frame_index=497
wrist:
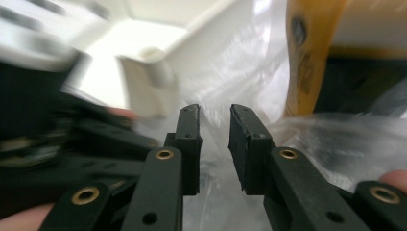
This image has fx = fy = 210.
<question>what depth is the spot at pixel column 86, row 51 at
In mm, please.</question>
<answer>Roughly 338 mm</answer>
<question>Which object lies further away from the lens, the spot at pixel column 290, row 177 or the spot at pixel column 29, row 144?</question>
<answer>The spot at pixel column 29, row 144</answer>
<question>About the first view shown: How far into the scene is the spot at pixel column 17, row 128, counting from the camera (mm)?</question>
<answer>Roughly 90 mm</answer>
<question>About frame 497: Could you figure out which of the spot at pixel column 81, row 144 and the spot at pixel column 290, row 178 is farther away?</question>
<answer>The spot at pixel column 81, row 144</answer>
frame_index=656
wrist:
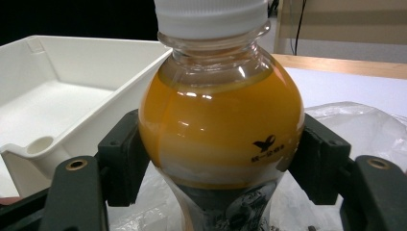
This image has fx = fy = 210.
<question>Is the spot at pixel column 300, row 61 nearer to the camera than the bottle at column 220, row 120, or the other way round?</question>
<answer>The bottle at column 220, row 120</answer>
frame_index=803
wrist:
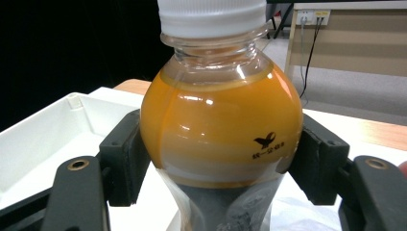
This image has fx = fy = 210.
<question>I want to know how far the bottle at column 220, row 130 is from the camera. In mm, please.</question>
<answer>Roughly 60 mm</answer>
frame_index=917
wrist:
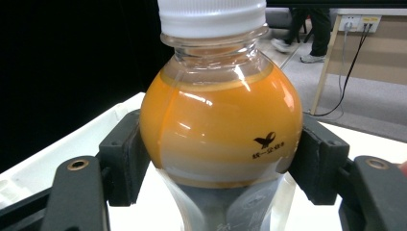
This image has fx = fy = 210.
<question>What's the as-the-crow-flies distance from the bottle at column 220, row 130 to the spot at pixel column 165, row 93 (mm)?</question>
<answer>Roughly 23 mm</answer>
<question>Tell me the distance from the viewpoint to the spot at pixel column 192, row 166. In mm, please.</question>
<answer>Roughly 63 mm</answer>
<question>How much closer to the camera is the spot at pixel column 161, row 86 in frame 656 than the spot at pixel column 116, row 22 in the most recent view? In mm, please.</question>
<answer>1080 mm</answer>
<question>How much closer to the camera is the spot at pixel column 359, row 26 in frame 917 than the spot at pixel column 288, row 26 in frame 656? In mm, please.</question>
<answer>220 mm</answer>
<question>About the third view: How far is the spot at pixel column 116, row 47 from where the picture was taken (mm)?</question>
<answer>Roughly 1371 mm</answer>
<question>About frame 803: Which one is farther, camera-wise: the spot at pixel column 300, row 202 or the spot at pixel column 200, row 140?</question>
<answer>The spot at pixel column 300, row 202</answer>
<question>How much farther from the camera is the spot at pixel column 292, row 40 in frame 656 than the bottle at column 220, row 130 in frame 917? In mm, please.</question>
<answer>1307 mm</answer>
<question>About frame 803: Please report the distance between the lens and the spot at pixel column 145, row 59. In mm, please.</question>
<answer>Roughly 1461 mm</answer>
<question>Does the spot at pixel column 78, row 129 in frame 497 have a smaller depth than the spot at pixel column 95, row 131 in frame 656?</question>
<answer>Yes</answer>
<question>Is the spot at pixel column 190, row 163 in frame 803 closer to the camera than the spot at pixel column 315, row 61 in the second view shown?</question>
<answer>Yes</answer>
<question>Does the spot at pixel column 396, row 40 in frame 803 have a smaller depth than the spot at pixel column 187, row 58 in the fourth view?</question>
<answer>No</answer>
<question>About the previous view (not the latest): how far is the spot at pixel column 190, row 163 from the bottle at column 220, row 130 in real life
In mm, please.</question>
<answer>Roughly 14 mm</answer>
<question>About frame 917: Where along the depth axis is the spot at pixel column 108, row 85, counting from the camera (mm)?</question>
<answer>Roughly 1205 mm</answer>
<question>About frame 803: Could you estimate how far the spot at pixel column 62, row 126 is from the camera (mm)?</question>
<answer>Roughly 361 mm</answer>
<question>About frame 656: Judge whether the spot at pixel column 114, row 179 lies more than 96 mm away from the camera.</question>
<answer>No</answer>
